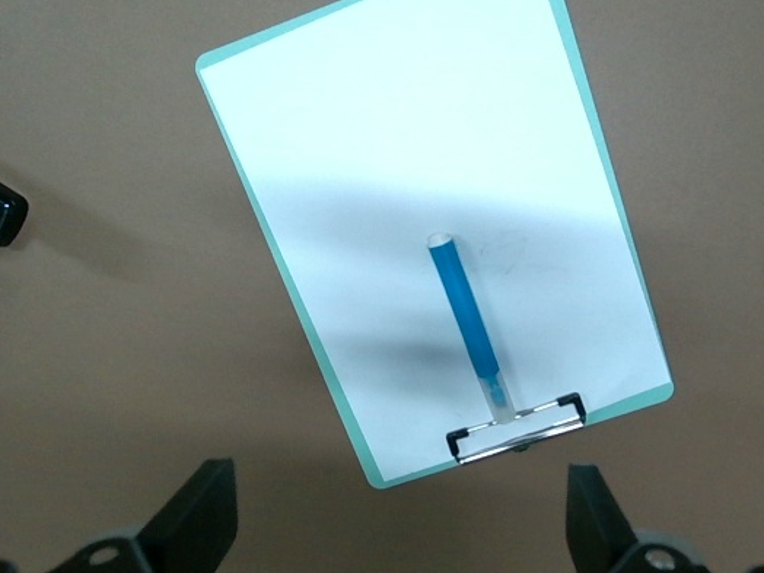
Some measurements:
Does hugging the right side of the frame give more or less clearance from the metal clip at x=518, y=425 than hugging the left side?
less
A card covers exactly one half of the image, right or left. Which half must it be if the metal clip at x=518, y=425 is hidden?
right
